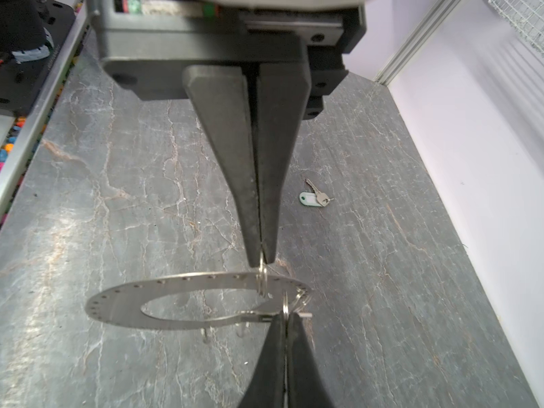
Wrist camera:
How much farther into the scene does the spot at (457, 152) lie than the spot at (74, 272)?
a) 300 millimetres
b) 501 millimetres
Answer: a
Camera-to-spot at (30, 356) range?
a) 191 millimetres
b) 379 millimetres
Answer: a
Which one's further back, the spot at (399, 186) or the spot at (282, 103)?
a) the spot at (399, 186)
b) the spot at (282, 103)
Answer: a
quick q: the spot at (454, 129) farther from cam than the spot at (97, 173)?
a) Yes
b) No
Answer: a
